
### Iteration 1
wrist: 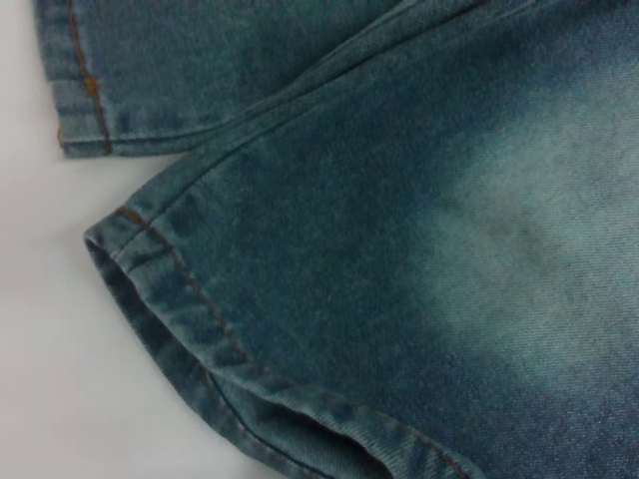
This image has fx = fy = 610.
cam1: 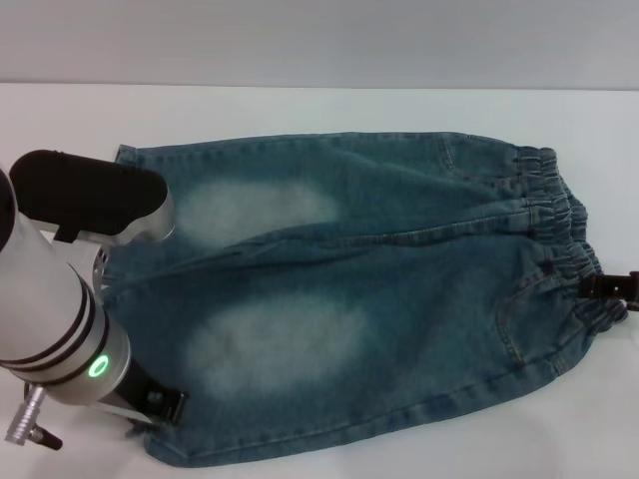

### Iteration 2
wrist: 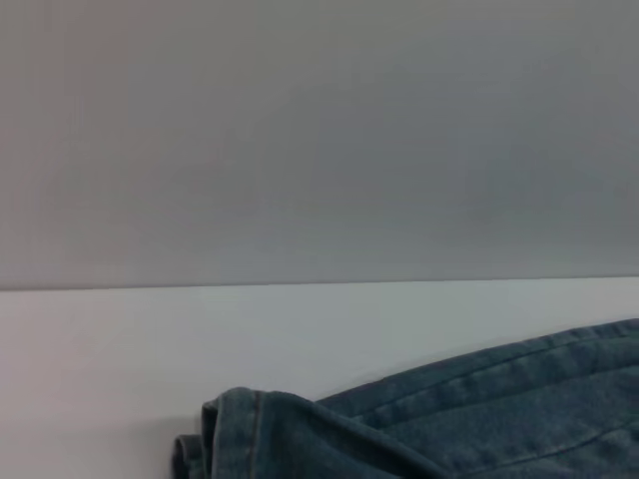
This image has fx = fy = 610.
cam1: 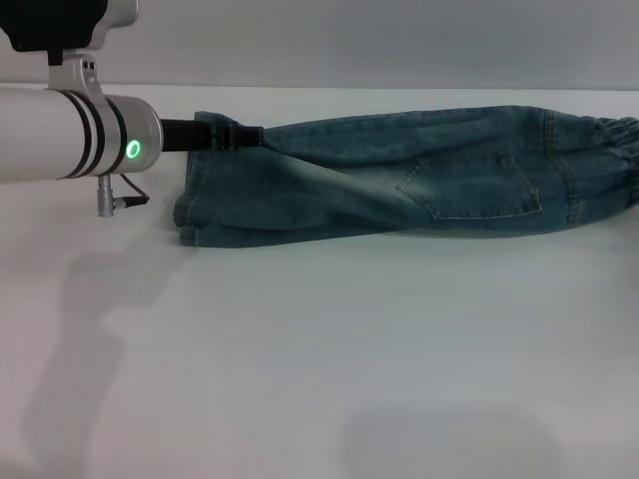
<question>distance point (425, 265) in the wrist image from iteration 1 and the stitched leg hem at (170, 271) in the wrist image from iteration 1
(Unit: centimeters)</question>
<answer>9.0</answer>
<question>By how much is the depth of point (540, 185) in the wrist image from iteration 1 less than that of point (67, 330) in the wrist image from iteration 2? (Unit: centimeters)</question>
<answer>9.7</answer>
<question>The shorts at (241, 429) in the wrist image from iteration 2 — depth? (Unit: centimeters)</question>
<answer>23.0</answer>
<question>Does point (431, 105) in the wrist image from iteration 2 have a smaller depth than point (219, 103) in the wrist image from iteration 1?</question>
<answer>Nope.</answer>
